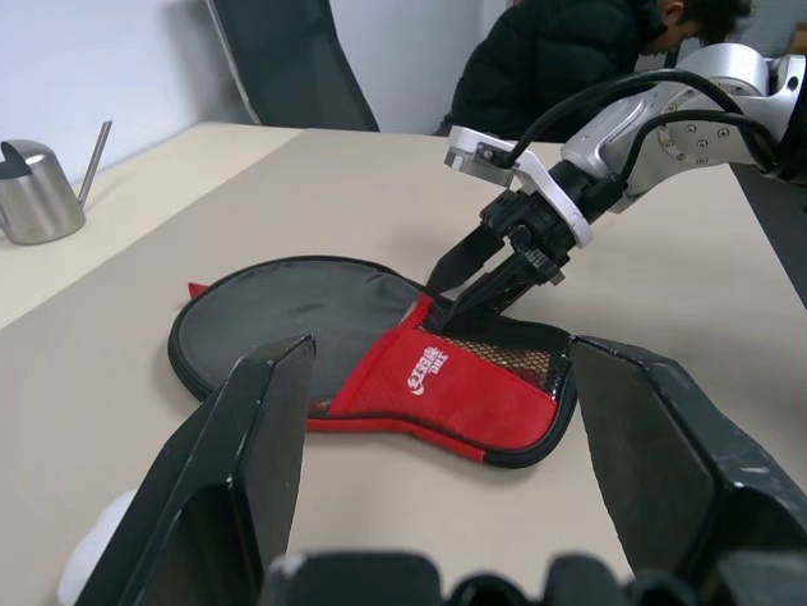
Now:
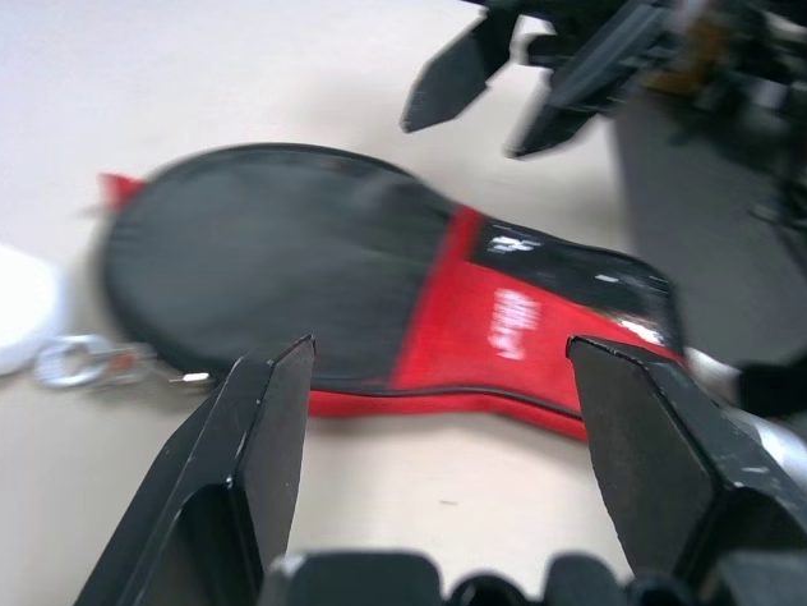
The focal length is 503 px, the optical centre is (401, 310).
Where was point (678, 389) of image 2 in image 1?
on the gripper
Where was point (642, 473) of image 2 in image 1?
on the gripper
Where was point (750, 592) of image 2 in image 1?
on the gripper
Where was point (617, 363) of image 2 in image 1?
on the gripper
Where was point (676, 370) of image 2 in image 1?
on the gripper
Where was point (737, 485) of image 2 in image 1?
on the gripper
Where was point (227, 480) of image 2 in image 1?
on the gripper
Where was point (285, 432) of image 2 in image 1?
on the gripper
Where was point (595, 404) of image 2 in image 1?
on the gripper
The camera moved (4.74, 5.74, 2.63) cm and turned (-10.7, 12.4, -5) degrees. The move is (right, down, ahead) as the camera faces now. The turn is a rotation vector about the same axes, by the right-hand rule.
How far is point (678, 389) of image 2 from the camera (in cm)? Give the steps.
Same point in image 1: it moves with the camera, so can't triangulate
Depth by eye ≈ 7.4 cm
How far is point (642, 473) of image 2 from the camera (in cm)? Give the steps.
Same point in image 1: it moves with the camera, so can't triangulate
Depth by eye ≈ 7.5 cm
